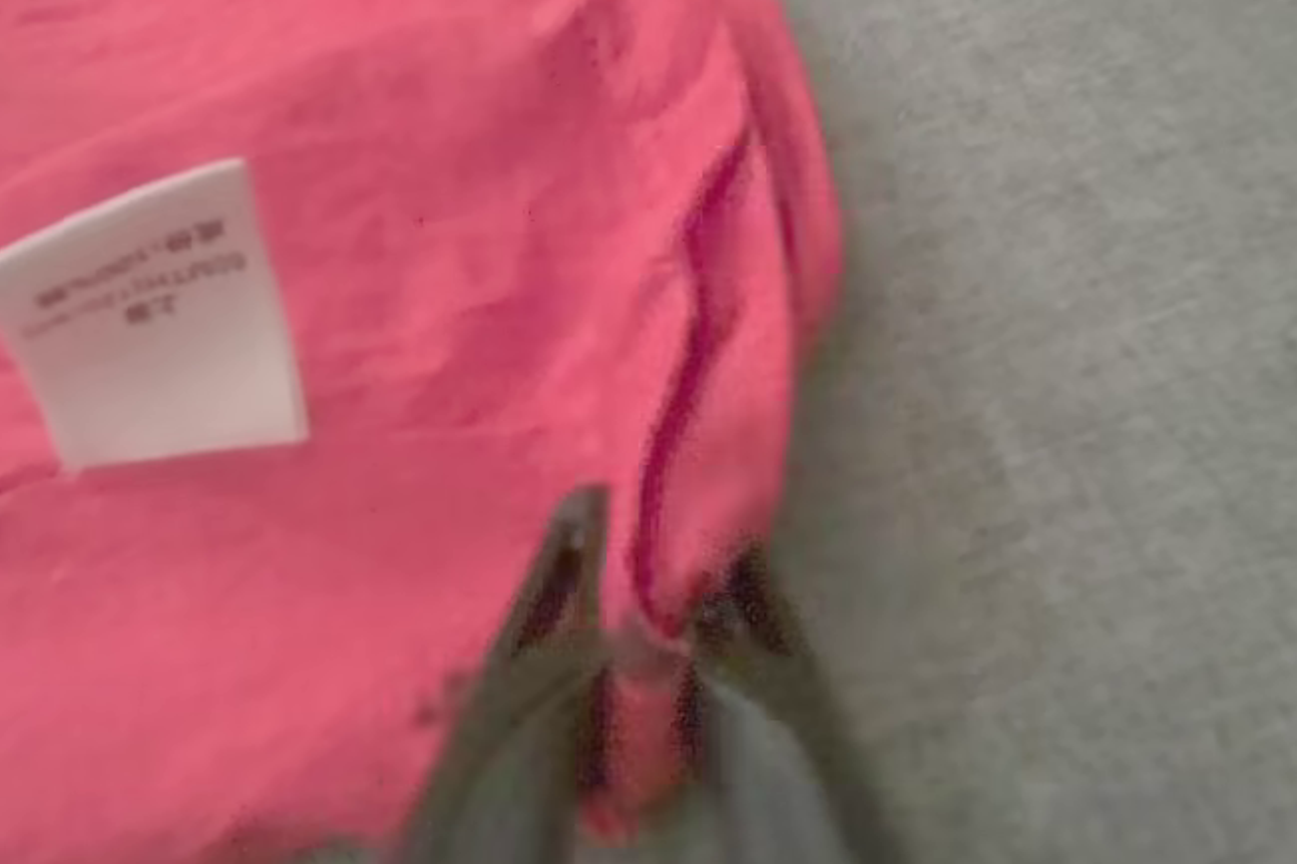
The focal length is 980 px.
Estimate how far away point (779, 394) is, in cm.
9.5
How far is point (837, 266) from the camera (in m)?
0.112
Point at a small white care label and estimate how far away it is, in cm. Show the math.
Position in the image: (146, 312)
Opposite edges: (17, 363), (279, 295)
Size in pixels = √((279 - 17)² + (363 - 295)²) = 271 px
Real size ≈ 2.7 cm
Distance = focal length × real size / size in pixels = 980 × 2.7 / 271 = 9.8 cm
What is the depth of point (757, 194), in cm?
10.7
